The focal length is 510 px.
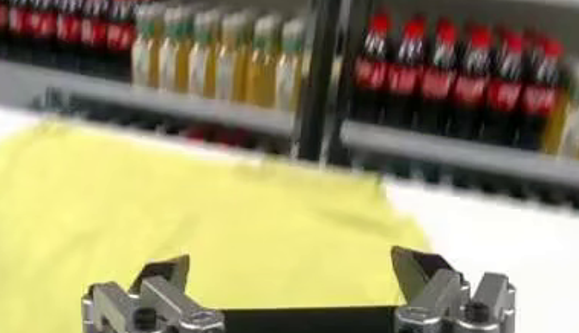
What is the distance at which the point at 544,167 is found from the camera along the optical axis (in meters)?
0.864

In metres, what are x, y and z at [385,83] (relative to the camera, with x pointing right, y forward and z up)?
(0.165, 0.869, 0.143)

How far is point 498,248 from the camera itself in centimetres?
40.8

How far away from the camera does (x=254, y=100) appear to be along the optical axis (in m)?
0.927

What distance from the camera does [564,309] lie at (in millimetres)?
348

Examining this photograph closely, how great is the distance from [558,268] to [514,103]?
1.730 feet

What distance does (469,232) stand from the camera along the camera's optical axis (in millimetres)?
425

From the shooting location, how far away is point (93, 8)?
3.158 ft

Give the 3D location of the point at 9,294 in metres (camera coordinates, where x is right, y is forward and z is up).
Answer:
(-0.172, 0.309, -0.078)

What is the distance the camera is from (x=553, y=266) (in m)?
0.393

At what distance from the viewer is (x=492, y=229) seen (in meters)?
0.434

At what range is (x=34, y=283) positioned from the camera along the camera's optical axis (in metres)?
0.320

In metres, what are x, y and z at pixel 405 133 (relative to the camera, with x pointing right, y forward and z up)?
(0.201, 0.883, 0.057)
